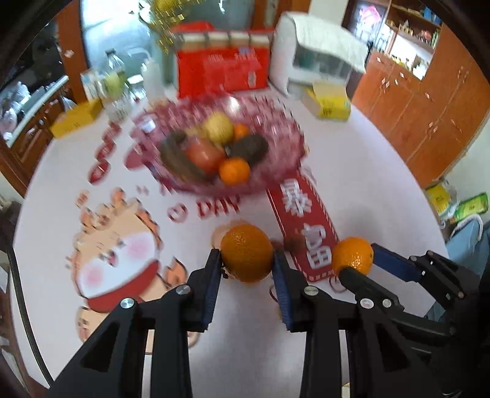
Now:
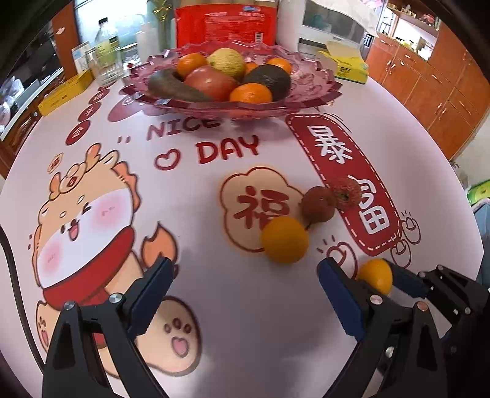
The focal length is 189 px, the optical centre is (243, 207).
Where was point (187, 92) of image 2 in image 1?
[188, 168]
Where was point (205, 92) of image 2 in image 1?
[202, 166]
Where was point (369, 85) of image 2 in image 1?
[351, 121]
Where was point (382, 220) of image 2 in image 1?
[325, 258]
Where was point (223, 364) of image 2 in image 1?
[212, 342]
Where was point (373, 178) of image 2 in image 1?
[325, 225]
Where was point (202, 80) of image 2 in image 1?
[199, 155]
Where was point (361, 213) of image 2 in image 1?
[309, 254]
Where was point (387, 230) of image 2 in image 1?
[329, 265]
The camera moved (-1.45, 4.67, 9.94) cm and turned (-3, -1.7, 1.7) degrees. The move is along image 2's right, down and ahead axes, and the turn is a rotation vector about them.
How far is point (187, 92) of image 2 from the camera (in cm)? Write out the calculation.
In image 1: (188, 168)
Lens distortion: too large to triangulate
Estimated depth ≈ 15.1 cm
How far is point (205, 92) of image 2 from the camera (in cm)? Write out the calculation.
In image 1: (202, 166)
Lens distortion: too large to triangulate
Estimated depth ≈ 16.8 cm
